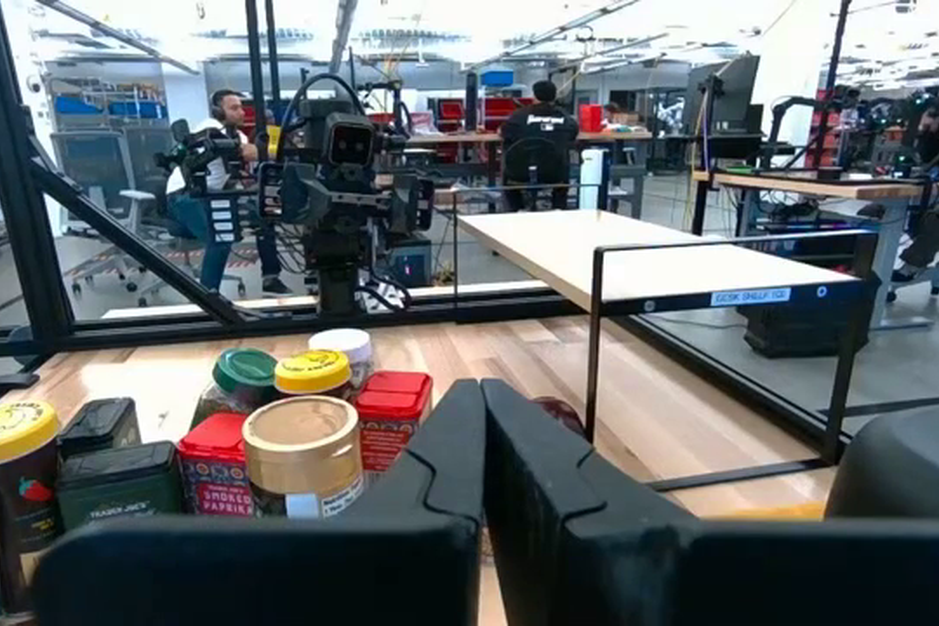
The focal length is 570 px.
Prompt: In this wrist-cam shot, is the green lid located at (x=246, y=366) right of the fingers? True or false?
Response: False

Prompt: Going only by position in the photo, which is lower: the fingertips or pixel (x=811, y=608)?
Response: Pixel (x=811, y=608)

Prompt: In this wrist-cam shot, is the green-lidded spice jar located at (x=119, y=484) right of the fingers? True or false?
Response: False

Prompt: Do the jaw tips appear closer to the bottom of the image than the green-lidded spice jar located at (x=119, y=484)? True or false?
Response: False

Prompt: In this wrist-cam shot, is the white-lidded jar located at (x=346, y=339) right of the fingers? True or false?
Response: False

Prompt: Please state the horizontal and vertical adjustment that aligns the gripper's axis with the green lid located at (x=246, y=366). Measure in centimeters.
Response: 13.3 to the left / 11.2 down

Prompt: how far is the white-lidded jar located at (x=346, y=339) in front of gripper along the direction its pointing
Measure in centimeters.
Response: 29.4

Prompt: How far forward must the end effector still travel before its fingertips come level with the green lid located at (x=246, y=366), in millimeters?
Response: 245

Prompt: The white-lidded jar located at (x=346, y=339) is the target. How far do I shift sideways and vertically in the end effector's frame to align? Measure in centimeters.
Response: 7.2 to the left / 11.4 down

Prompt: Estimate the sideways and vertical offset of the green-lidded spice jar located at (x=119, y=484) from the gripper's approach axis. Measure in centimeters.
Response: 18.1 to the left / 14.2 down

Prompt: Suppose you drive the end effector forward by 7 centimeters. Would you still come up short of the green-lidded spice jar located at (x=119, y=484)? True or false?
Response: True

